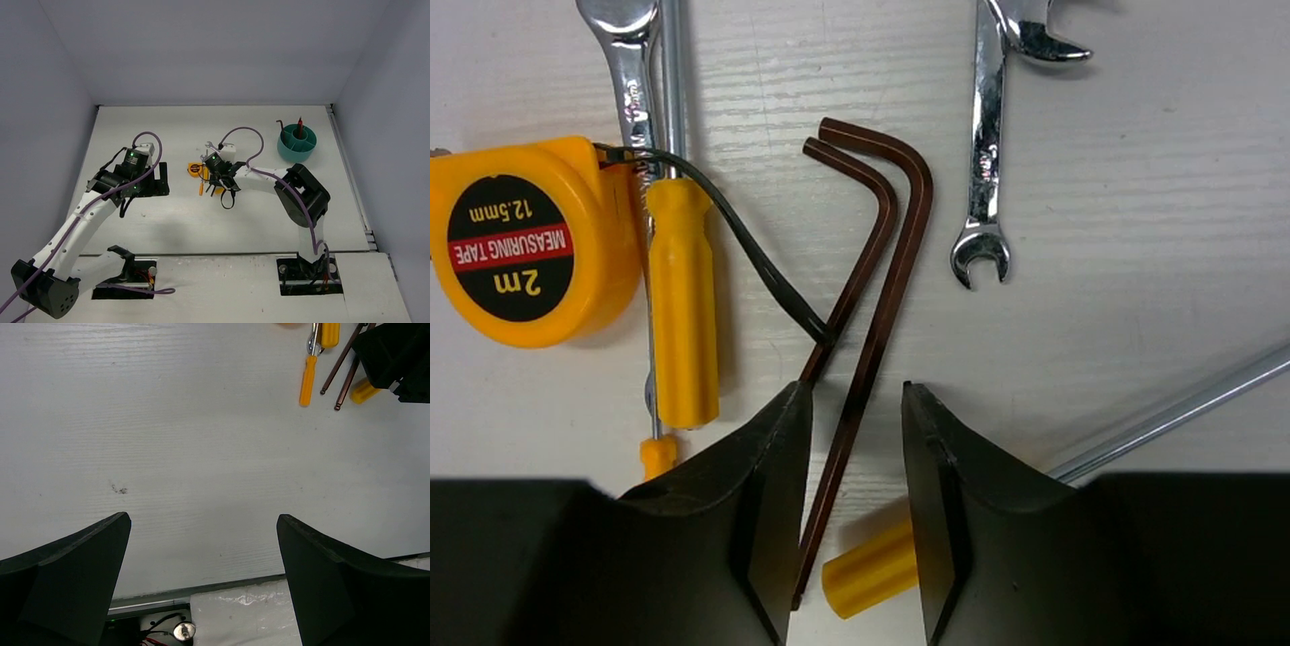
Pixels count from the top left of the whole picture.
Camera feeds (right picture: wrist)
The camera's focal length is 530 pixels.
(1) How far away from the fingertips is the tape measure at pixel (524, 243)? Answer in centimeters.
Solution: 9.8 centimeters
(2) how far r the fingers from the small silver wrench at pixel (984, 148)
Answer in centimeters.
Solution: 7.4 centimeters
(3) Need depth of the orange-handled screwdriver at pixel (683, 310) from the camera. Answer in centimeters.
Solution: 14.2 centimeters
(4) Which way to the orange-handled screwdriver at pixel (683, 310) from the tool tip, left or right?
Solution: left
